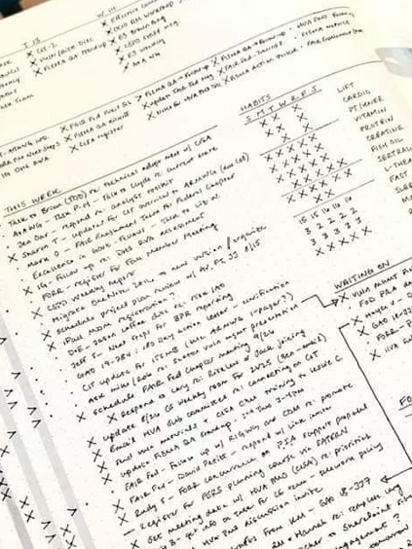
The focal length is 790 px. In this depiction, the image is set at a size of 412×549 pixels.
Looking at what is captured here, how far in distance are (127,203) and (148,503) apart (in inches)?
6.0

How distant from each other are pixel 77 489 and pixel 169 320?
0.09 meters

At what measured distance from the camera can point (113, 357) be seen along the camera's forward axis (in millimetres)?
375

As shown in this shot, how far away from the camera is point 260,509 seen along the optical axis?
1.14 ft

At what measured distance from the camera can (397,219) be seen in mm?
395

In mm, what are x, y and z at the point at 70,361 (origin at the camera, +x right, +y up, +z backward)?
(-65, -42, -376)

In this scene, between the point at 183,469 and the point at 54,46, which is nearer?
the point at 183,469

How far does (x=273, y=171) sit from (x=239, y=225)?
0.11ft

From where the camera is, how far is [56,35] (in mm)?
451

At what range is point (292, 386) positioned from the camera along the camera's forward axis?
366 millimetres

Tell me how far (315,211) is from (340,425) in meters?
0.11

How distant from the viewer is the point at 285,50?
43 cm

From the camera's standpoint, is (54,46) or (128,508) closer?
(128,508)

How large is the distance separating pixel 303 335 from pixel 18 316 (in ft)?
0.45

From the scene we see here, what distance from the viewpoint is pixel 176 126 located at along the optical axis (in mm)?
426

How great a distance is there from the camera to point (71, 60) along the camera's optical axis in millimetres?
446

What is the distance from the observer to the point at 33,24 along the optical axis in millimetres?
452

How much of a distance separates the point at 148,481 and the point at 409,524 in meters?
0.12

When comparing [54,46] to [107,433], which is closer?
[107,433]

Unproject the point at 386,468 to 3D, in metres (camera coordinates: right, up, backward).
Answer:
(0.08, -0.09, -0.35)

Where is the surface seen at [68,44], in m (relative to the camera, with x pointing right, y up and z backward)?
(-0.08, 0.13, -0.45)
